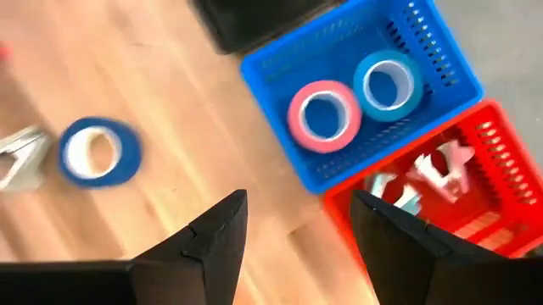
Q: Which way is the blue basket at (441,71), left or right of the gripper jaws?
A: right
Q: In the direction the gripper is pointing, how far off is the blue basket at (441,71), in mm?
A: 137 mm
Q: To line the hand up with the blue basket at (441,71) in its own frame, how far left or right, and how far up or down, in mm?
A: right: 124 mm / up: 41 mm
